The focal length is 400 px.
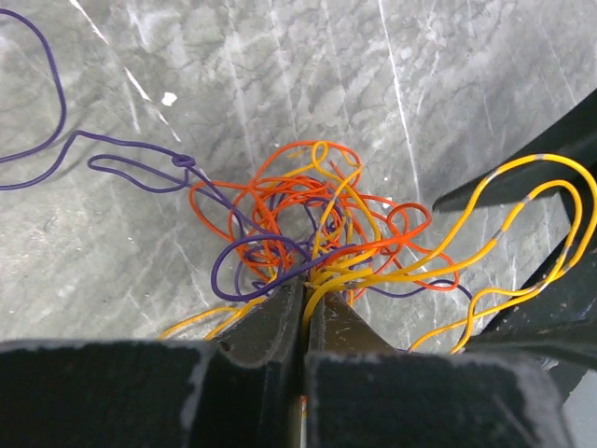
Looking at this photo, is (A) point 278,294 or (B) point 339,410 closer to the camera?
(B) point 339,410

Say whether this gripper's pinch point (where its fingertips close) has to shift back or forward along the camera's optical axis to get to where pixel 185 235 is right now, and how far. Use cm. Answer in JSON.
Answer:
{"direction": "forward", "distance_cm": 6.7}

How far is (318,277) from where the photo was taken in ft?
0.42

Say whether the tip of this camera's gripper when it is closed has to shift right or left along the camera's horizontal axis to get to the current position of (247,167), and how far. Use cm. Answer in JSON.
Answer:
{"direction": "left", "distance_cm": 3.3}

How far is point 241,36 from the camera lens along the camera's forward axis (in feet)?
0.72

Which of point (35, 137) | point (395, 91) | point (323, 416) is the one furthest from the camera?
point (395, 91)

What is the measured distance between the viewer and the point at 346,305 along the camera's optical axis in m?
0.10

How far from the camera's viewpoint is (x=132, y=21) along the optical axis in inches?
7.90

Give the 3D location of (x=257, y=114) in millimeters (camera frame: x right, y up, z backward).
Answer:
(-22, 61, -226)

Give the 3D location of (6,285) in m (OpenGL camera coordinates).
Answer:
(-0.131, -0.028, -0.190)

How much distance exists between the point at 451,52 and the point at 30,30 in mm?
242

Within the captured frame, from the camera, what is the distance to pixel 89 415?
32mm

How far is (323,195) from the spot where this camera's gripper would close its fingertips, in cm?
8.9

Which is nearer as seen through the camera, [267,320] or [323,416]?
[323,416]

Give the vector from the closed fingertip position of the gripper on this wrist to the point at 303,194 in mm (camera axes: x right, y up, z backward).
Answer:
(-2, 35, -79)

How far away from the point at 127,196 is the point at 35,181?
0.04 m

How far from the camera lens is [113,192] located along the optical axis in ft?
0.67

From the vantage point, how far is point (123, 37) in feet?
0.66

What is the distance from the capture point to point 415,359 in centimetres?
3.3

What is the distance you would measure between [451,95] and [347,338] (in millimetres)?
245

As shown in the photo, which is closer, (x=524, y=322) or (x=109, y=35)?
(x=109, y=35)

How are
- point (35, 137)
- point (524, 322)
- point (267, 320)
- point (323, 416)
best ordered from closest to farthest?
point (323, 416) → point (267, 320) → point (35, 137) → point (524, 322)

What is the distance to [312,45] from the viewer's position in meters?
0.23

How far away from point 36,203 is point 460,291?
0.870 feet

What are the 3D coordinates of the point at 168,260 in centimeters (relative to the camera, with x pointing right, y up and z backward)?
(-6.7, -1.9, -21.4)

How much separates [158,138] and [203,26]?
63 millimetres

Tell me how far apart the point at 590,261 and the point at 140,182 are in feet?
1.23
